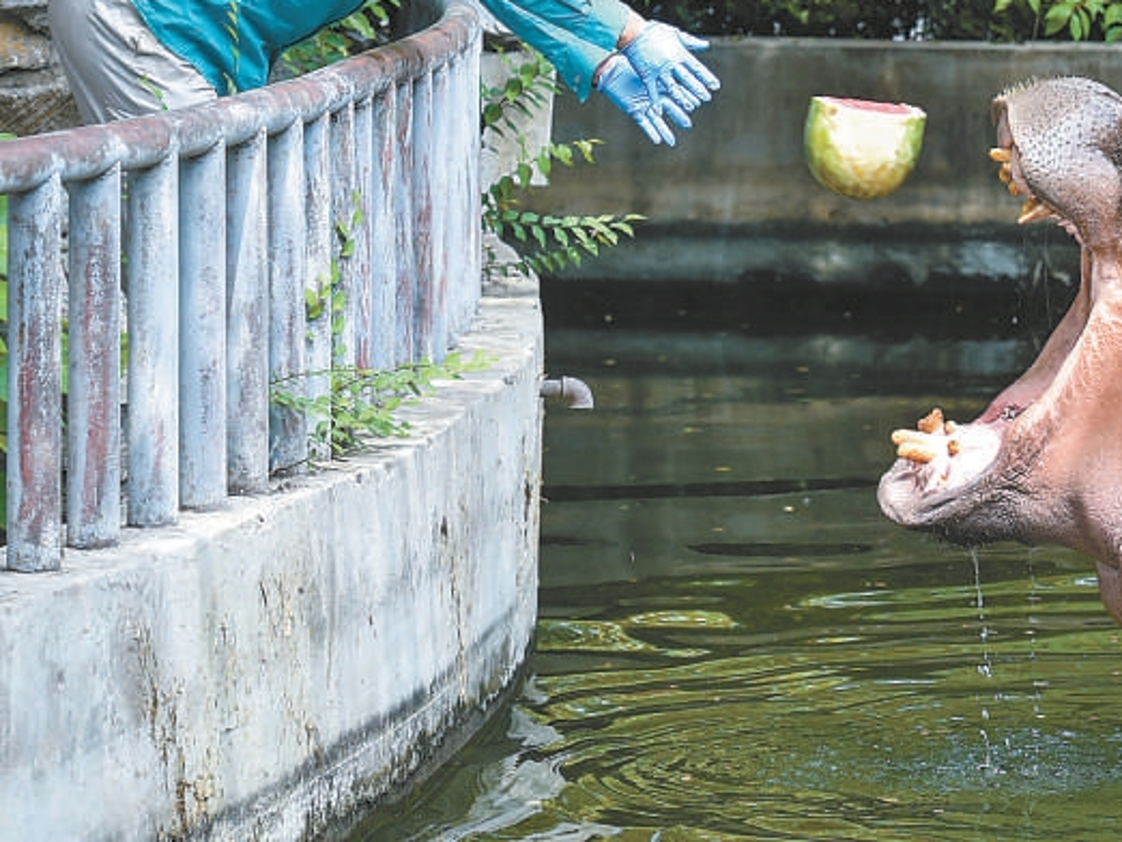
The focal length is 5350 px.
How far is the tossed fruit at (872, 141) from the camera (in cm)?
1420.3
